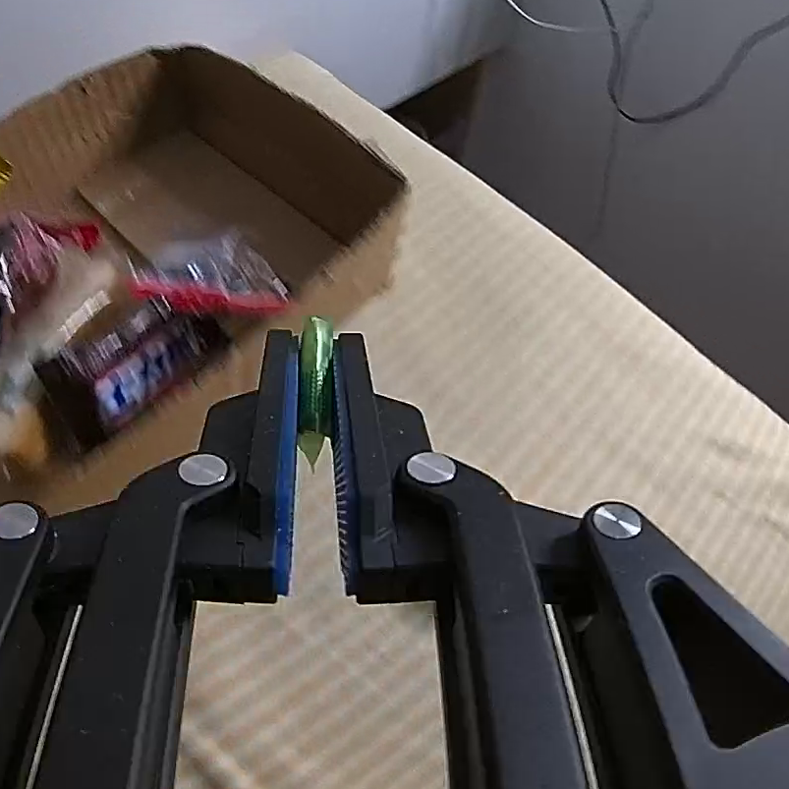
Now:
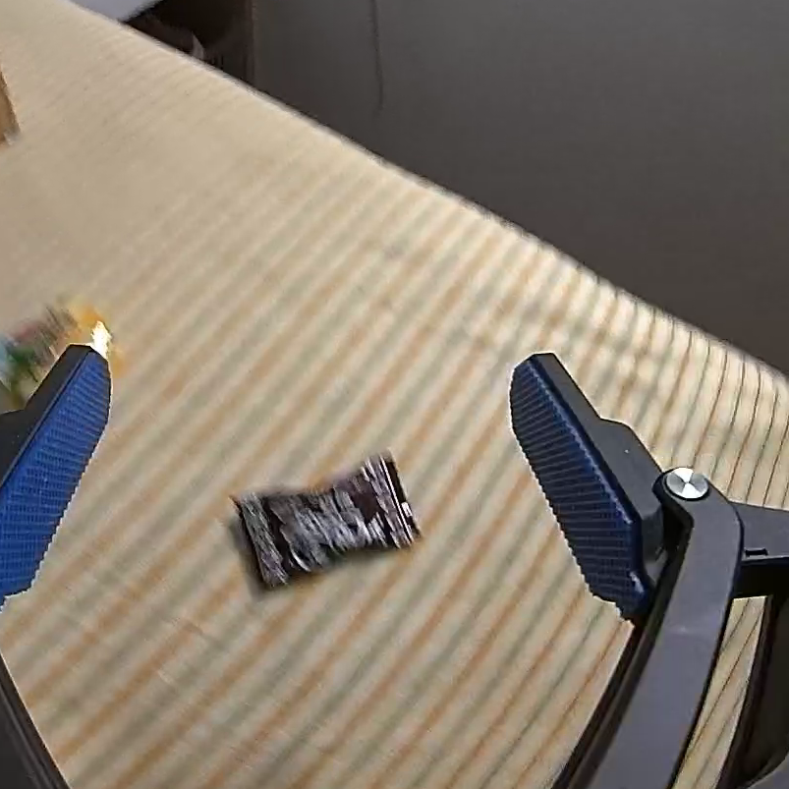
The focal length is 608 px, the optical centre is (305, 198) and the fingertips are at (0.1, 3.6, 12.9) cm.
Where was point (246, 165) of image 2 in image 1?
[618, 358]
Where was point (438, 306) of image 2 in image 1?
[753, 495]
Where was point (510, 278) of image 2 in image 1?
out of view
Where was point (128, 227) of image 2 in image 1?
[528, 413]
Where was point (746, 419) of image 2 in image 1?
out of view
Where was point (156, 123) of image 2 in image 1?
[527, 295]
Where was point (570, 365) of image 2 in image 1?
out of view
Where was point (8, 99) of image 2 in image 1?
[393, 253]
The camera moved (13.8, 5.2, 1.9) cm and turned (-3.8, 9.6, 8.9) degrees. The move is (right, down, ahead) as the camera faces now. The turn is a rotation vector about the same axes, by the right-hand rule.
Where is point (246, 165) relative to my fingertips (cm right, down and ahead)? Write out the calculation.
Same point in image 1: (618, 358)
Lens distortion: too large to triangulate
Depth by eye ≈ 26.2 cm
Right of the camera = (x - centre x) · depth / focal length = (246 - 305) · 26.2 / 608 = -2.5 cm
Down from the camera = (y - centre y) · depth / focal length = (165 - 198) · 26.2 / 608 = -1.4 cm
Offset = (right, down, depth) - fingertips = (-2.5, -1.4, 26.2) - (0.1, 3.6, 12.9) = (-2.6, -5.0, 13.3) cm
Between the fingers? no
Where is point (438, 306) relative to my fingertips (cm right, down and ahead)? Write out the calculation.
Same point in image 1: (753, 495)
Lens distortion: too large to triangulate
Depth by eye ≈ 21.9 cm
Right of the camera ≈ 4.9 cm
Down from the camera ≈ 4.0 cm
Offset = (right, down, depth) - fingertips = (4.9, 4.0, 21.9) - (0.1, 3.6, 12.9) = (4.8, 0.4, 9.0) cm
Between the fingers? no
